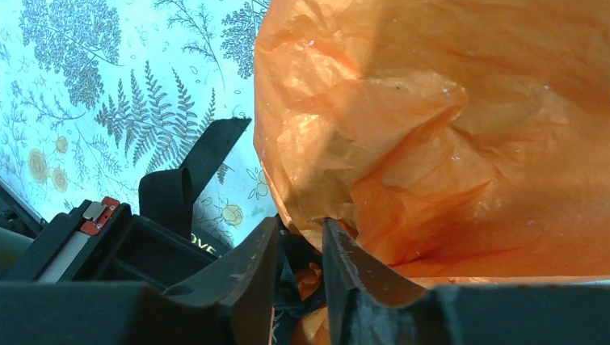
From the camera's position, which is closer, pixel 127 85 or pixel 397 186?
pixel 397 186

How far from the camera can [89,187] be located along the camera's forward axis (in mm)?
342

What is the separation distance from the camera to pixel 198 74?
262 millimetres

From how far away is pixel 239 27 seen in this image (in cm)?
24.1

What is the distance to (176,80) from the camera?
272mm

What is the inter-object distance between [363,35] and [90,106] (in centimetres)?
29.5

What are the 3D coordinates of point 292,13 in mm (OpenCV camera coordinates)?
(-5, -62, 137)

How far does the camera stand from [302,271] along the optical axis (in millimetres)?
175

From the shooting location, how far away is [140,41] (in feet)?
0.930

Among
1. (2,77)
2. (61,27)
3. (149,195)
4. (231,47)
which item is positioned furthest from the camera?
(2,77)

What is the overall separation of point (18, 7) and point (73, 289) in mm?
453

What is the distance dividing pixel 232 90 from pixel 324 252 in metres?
0.157

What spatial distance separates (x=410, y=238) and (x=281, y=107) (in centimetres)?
8.0

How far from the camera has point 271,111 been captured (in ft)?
0.494

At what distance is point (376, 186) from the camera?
14.3cm

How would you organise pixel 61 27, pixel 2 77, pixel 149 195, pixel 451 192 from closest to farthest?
pixel 451 192
pixel 149 195
pixel 61 27
pixel 2 77

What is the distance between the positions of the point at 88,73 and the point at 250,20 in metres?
0.182

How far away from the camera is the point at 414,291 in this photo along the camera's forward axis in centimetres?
7.2

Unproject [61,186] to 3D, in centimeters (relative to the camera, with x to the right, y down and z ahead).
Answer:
(-25.8, 1.4, 36.3)

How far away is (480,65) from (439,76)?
14mm

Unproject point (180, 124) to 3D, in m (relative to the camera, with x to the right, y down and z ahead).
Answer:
(-0.099, -0.038, 0.277)

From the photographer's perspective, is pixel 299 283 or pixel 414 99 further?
pixel 299 283

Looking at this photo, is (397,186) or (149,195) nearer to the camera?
(397,186)
